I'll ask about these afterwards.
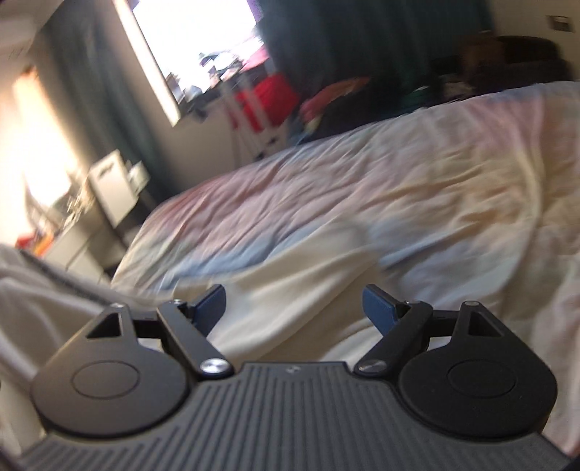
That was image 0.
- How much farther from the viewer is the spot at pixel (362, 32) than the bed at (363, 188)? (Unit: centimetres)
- That's about 77.6 cm.
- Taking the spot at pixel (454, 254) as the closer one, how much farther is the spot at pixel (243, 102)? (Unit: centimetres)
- Around 99.4 cm deeper.
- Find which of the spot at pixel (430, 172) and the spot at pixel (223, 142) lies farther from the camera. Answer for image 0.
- The spot at pixel (223, 142), I'd say.
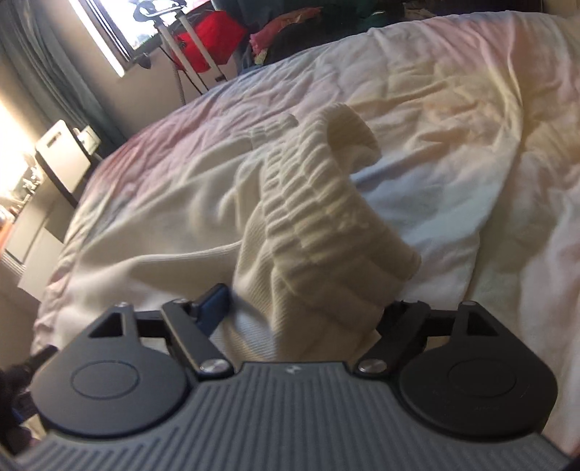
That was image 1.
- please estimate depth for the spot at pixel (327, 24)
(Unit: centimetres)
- Around 84.8 cm.
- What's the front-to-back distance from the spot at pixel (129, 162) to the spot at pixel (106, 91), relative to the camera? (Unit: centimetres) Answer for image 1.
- I'd say 81.7 cm.
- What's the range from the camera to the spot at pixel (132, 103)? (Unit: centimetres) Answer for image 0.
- The spot at pixel (132, 103) sits about 155.5 cm away.
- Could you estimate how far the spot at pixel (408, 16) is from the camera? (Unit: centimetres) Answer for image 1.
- About 85.6 cm from the camera.
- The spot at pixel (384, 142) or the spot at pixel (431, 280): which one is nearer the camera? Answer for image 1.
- Should be the spot at pixel (431, 280).
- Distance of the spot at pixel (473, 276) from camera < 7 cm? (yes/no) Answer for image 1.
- No.
